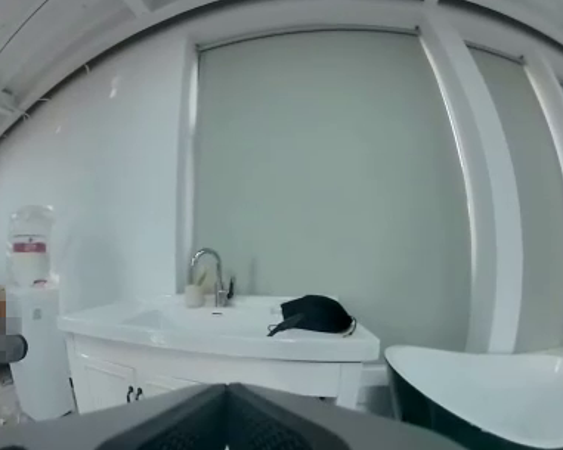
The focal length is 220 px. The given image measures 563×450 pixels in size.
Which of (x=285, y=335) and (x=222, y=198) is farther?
(x=222, y=198)

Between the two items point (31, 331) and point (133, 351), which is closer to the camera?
point (133, 351)

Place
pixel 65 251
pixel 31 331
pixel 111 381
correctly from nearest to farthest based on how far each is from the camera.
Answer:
1. pixel 111 381
2. pixel 31 331
3. pixel 65 251

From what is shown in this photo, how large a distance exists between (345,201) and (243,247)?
1.892 ft

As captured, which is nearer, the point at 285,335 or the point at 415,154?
the point at 285,335

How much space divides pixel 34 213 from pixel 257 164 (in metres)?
1.348

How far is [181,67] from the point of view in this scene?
1.251m

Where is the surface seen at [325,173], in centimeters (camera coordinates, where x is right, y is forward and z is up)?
(23.6, 122.7, 27.3)

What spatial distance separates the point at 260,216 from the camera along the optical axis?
1.195 metres

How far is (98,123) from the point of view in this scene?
4.108 ft

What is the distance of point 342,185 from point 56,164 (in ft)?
6.861

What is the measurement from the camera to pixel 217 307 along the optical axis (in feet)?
2.896

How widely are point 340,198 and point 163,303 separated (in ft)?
3.359

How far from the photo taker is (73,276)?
1044mm

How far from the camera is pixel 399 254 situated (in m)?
1.124

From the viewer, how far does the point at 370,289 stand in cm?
109.3

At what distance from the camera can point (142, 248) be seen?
3.376ft

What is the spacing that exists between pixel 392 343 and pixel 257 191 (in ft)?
3.465

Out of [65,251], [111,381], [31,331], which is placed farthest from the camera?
[65,251]

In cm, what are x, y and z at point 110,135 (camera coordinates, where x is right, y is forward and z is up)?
(-109.0, 120.9, 67.1)

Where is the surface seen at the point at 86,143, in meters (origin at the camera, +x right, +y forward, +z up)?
(-1.347, 1.231, 0.678)

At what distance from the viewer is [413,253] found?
1.122 metres

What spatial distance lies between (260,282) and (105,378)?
825 mm
